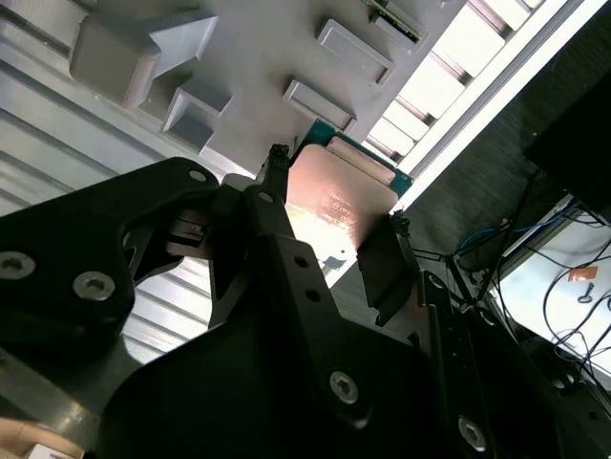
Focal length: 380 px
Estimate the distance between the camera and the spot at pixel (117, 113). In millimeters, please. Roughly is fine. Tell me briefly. Roughly 313 millimeters.
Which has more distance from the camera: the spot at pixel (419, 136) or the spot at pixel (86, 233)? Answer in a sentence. The farther one is the spot at pixel (419, 136).
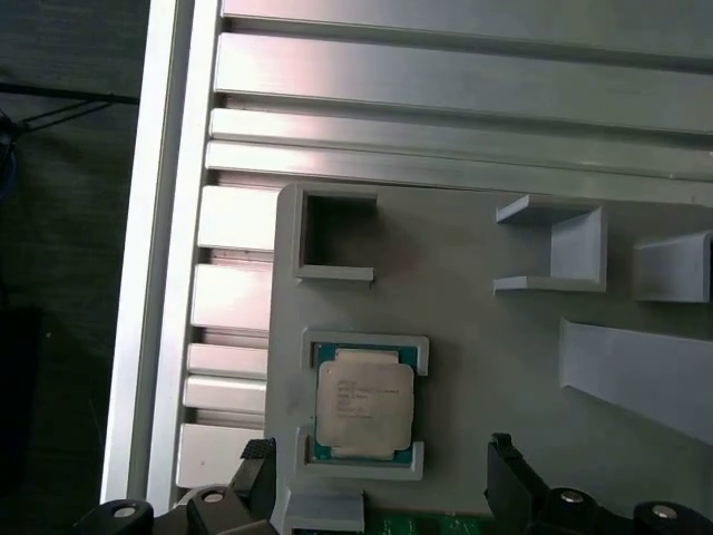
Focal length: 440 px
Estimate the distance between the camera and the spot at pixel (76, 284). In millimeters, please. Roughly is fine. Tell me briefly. Roughly 1075 millimeters.
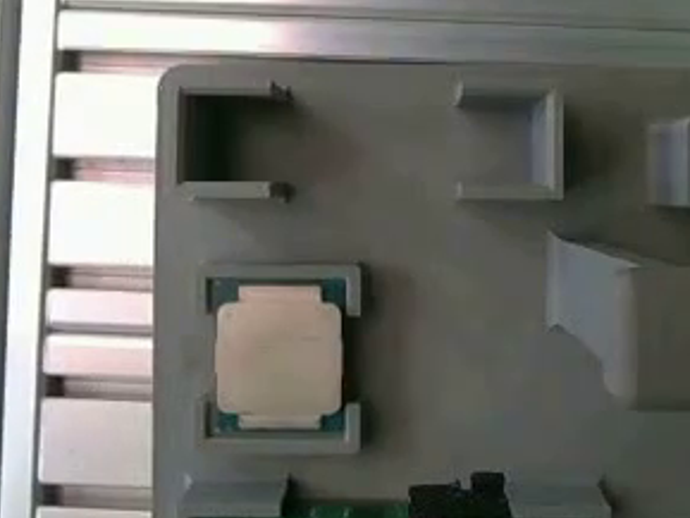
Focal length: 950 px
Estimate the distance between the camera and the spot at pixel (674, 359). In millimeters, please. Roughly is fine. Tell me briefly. Roughly 199 millimeters.
